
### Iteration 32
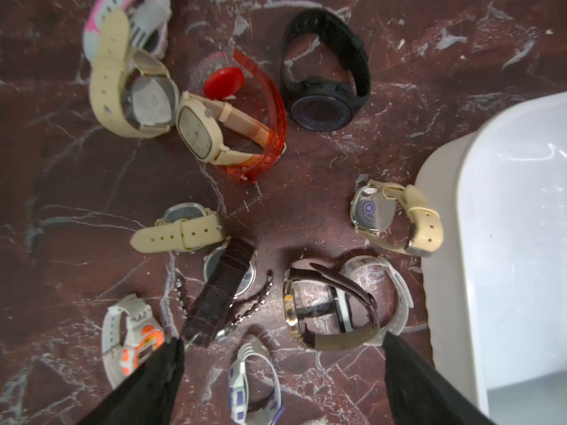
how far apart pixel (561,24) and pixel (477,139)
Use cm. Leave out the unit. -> 17.2

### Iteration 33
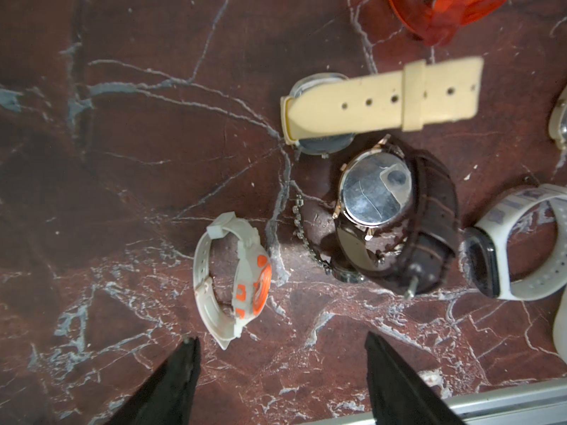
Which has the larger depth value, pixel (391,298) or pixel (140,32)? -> pixel (391,298)
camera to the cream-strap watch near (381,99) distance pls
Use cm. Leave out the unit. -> 7.0

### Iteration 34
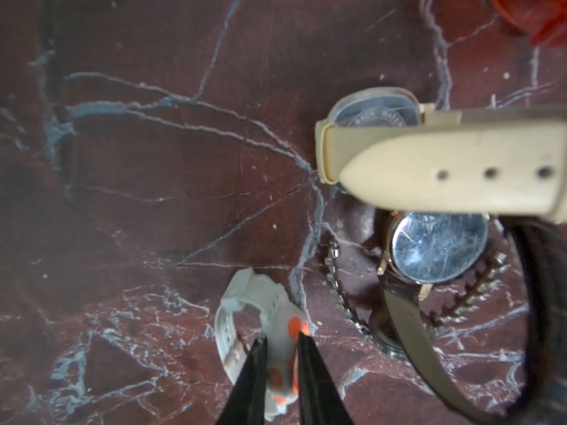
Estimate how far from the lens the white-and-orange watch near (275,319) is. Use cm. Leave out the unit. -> 9.6

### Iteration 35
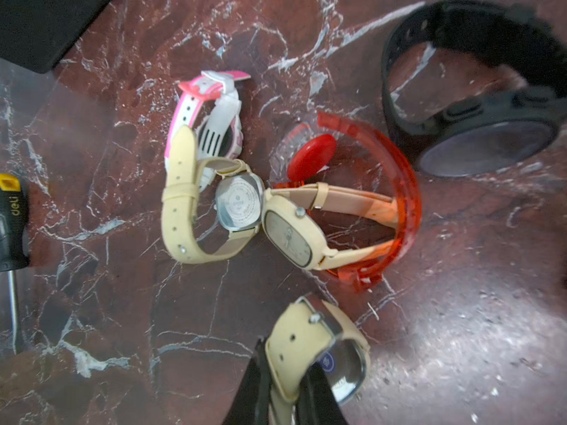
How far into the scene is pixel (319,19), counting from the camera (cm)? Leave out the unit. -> 14.2
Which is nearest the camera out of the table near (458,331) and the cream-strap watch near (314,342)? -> cream-strap watch
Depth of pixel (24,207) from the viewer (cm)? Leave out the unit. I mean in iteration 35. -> 23.3

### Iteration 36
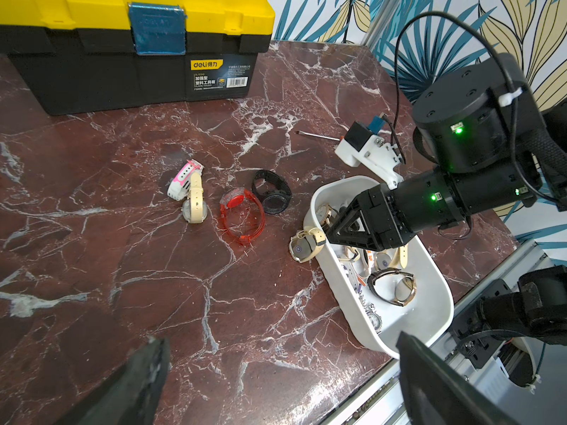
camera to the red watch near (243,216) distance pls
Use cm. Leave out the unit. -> 37.7
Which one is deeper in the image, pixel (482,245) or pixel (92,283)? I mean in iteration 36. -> pixel (482,245)
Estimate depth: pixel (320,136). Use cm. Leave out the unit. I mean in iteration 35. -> 10.9
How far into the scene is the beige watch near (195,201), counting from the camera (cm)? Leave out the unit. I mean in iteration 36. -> 29.7
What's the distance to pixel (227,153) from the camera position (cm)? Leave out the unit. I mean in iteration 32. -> 15.0
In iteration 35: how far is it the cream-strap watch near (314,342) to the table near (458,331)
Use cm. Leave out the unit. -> 9.1
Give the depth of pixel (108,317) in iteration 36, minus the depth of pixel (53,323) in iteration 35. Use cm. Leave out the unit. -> 4.9
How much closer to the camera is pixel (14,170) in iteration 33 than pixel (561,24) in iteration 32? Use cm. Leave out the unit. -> 7.2
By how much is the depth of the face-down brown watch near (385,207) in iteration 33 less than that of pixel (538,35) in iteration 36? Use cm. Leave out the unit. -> 37.6
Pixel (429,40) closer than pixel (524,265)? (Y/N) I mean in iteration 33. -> Y.
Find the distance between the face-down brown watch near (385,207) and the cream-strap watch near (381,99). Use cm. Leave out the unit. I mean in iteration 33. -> 7.2
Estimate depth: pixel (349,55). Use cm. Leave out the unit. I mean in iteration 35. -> 13.6
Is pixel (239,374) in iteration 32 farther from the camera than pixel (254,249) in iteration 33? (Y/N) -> Y.
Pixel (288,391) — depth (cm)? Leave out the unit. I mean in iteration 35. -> 7.1
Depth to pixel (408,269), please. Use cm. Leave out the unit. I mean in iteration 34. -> 9.9
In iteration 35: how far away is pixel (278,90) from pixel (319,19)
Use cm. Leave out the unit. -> 4.5
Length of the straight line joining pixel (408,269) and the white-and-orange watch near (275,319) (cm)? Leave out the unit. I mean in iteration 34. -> 5.9
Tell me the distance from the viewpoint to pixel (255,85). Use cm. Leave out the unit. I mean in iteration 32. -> 18.2
